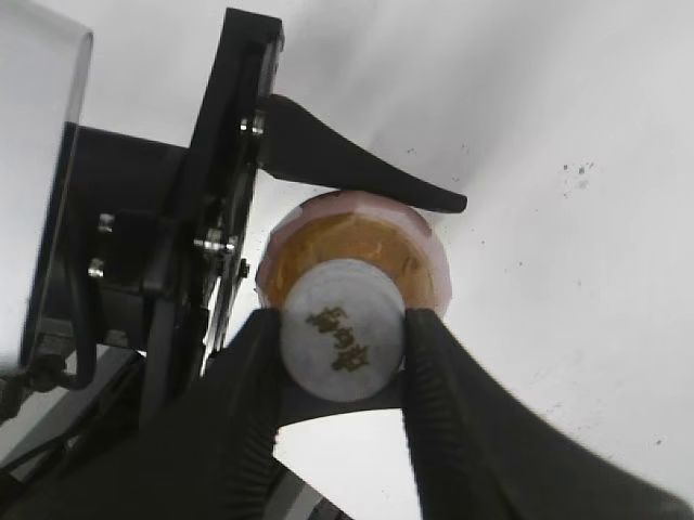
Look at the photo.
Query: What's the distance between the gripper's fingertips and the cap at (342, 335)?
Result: Something like 0.8 in.
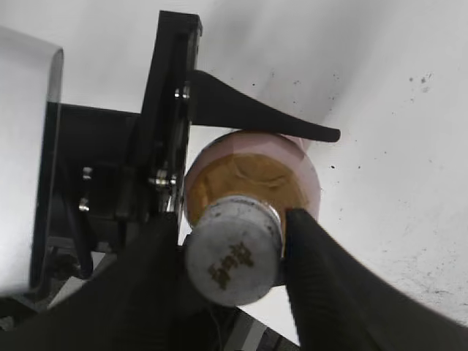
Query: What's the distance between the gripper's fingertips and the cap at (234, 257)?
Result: Something like 0.6 in.
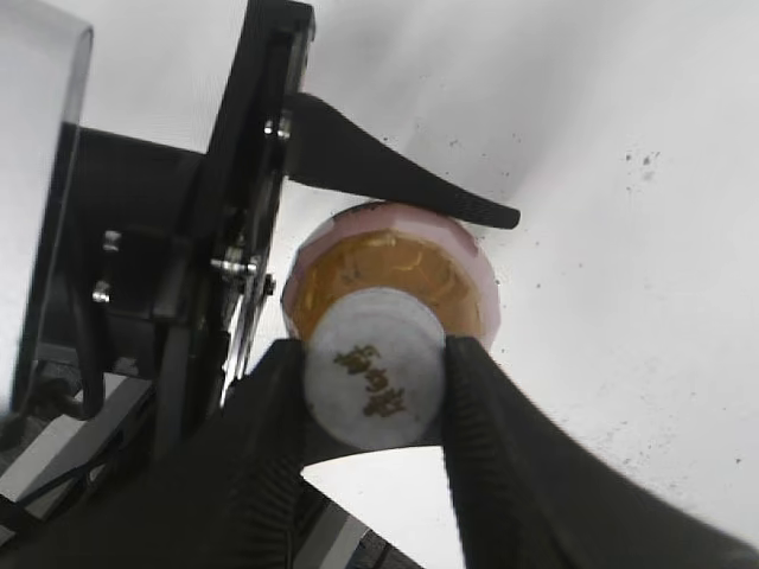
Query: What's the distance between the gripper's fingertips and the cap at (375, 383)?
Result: Something like 0.5 in.
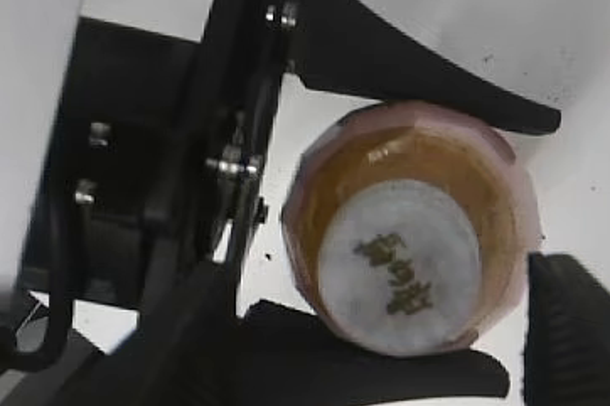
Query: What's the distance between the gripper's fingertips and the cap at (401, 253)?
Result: Something like 0.8 in.
